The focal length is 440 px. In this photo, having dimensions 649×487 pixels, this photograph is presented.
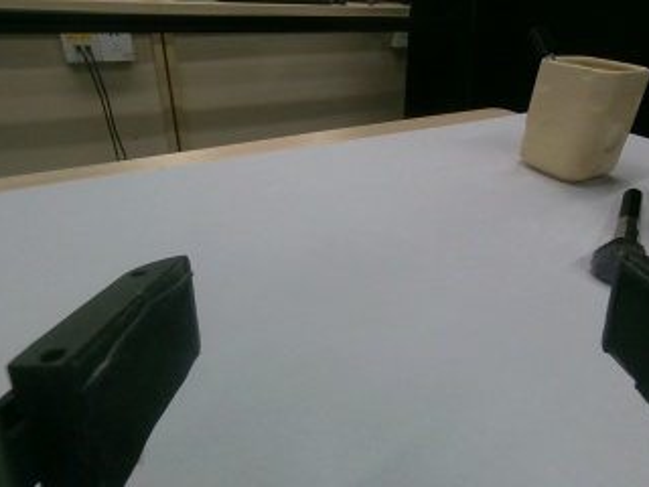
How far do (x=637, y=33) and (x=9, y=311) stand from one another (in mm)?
1265

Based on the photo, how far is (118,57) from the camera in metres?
1.304

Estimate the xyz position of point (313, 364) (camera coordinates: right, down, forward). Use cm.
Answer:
(-0.5, 6.0, 22.1)

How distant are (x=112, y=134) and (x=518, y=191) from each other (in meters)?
1.322

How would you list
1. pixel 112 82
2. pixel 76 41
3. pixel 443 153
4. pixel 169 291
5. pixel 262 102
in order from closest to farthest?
pixel 169 291, pixel 443 153, pixel 76 41, pixel 112 82, pixel 262 102

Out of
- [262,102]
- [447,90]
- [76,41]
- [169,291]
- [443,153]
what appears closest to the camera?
[169,291]

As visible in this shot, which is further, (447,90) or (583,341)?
(447,90)

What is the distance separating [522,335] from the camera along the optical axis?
0.239 meters

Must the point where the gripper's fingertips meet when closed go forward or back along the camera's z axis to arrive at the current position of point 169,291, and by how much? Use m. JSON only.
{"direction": "back", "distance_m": 0.029}

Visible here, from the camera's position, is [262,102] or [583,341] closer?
[583,341]

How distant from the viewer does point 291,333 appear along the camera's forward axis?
0.784ft

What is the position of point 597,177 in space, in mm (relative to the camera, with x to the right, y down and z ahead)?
(287, -69, 441)

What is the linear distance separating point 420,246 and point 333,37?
5.098 feet

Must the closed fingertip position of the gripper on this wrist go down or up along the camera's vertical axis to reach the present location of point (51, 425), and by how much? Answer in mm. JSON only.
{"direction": "down", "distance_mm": 16}

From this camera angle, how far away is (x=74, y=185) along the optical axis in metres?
0.392

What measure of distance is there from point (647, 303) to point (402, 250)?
23.7cm

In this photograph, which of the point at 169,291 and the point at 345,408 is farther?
the point at 345,408

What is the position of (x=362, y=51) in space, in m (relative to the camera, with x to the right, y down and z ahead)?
(0.153, -0.769, 1.757)

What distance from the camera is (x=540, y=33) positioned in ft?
1.342

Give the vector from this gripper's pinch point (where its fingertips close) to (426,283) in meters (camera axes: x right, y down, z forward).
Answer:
(0.048, 0.018, 0.167)

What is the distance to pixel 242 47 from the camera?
4.929 feet

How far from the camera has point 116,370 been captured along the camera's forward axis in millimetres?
67

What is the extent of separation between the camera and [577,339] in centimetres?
23.6

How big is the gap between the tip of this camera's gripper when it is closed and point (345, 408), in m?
0.109

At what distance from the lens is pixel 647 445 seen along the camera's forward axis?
18.1 centimetres

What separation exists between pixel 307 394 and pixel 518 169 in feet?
1.193

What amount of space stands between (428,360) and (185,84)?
1.448 m
